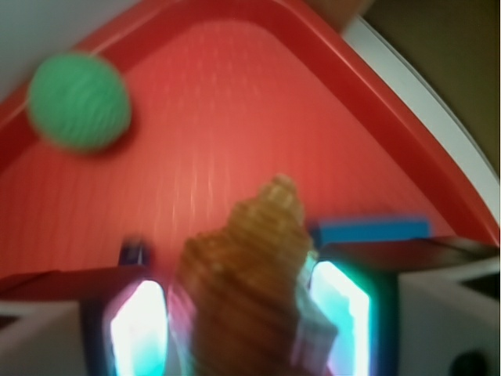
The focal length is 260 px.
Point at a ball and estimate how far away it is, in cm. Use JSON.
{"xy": [79, 103], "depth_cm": 9.6}
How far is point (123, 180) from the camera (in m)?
0.125
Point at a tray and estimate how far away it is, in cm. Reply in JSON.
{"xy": [249, 92], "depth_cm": 13.9}
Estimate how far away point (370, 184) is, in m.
0.141
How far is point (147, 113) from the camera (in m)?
0.130
